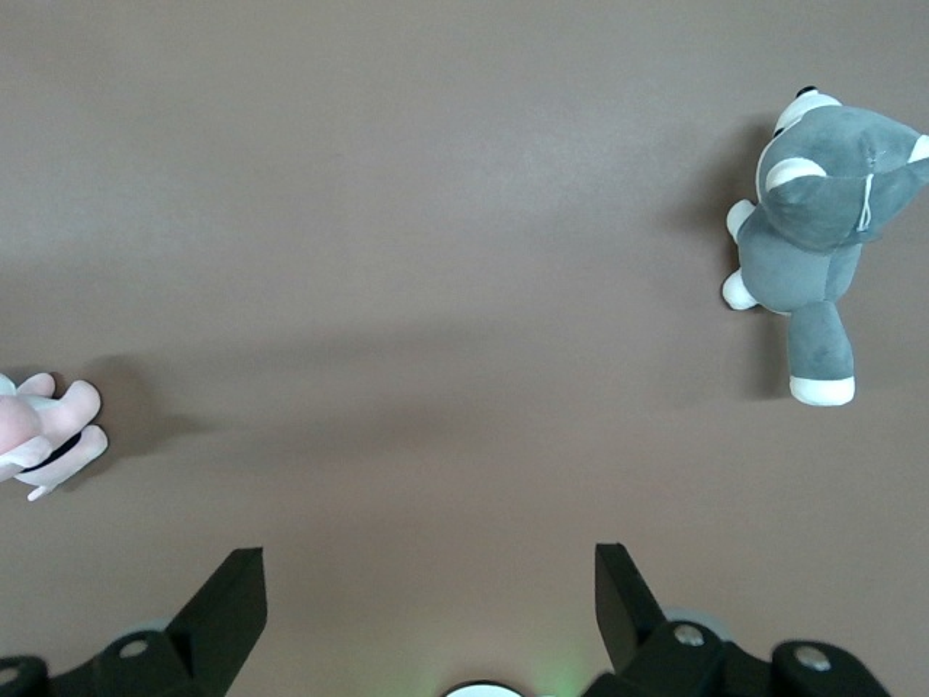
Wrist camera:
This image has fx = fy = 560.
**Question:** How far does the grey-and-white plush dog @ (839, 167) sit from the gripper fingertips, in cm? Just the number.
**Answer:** 44.4

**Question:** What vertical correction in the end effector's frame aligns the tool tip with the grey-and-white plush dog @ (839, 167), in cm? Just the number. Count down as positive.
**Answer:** -16.9

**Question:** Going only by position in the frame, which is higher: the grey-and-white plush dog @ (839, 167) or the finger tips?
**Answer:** the grey-and-white plush dog @ (839, 167)

